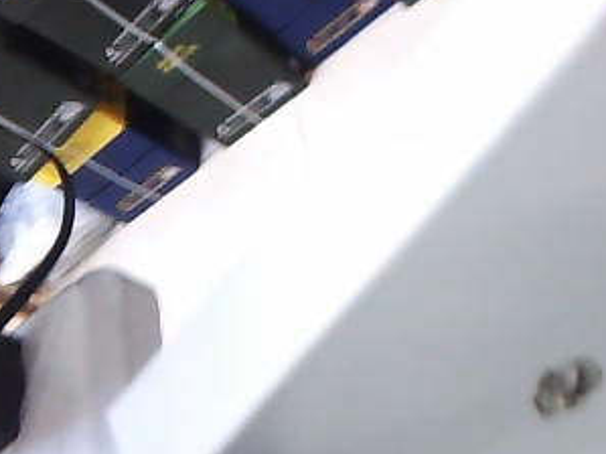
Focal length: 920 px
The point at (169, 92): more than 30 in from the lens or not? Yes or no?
yes
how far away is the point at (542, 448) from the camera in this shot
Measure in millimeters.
about 104 mm
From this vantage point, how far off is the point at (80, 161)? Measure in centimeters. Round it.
about 171 cm
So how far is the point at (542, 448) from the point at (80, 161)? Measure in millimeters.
about 1667 mm
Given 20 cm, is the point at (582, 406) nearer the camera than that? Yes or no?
yes
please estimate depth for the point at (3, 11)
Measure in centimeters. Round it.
about 150 cm
